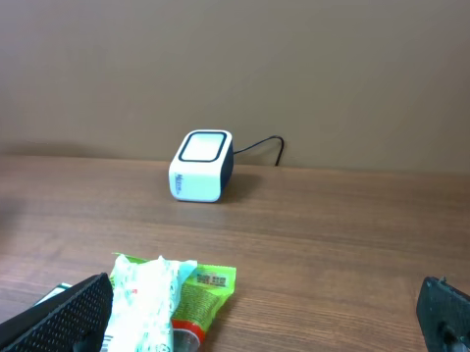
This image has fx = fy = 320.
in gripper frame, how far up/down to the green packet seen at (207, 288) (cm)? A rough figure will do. Down by 17 cm
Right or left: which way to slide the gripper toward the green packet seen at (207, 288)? Left
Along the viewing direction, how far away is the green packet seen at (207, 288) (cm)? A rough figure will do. Around 32 cm
